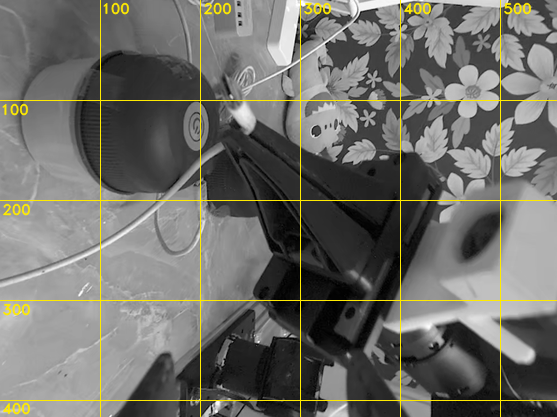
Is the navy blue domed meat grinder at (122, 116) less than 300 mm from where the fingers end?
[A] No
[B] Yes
B
